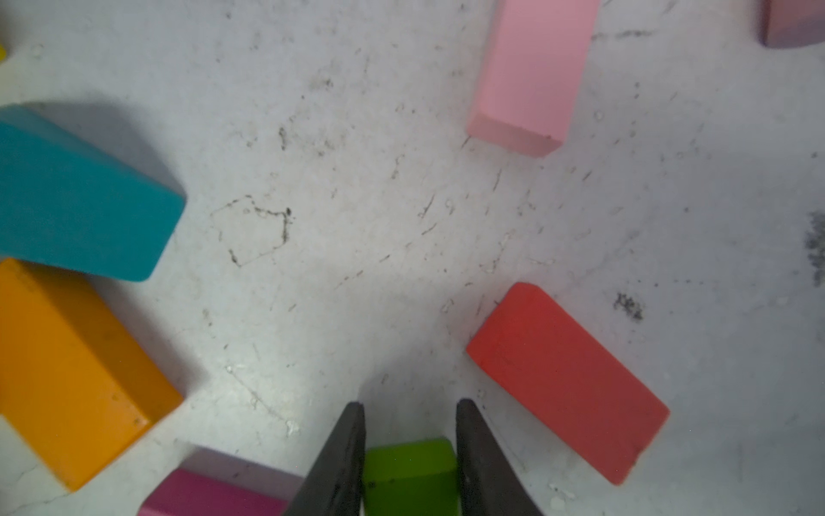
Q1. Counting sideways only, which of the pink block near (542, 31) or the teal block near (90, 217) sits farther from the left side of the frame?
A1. the pink block

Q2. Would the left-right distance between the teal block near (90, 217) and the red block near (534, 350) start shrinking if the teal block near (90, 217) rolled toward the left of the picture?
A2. no

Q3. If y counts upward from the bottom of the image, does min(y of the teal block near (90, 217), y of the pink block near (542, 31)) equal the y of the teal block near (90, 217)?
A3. yes

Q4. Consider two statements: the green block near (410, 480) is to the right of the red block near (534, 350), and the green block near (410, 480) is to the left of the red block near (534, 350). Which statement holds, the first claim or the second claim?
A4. the second claim

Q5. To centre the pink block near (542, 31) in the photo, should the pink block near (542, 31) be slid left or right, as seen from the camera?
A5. left

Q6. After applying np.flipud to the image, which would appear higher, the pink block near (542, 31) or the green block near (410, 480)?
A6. the green block

